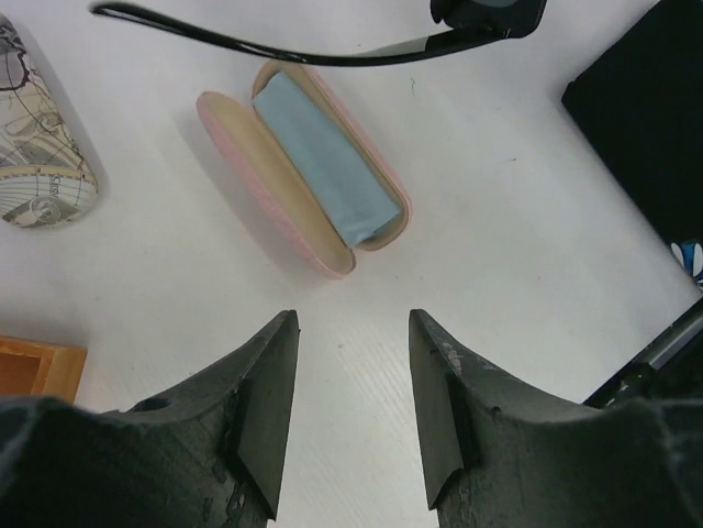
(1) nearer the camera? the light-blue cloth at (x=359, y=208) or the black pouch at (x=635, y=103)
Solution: the light-blue cloth
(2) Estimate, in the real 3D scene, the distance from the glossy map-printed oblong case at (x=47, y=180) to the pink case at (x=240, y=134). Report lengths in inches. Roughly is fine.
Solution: ~5 inches
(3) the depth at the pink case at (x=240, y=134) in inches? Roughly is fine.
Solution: ~12 inches
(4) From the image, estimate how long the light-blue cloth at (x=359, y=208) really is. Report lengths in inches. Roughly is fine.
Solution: ~5 inches
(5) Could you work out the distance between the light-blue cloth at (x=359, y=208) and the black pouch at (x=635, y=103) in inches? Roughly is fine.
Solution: ~12 inches
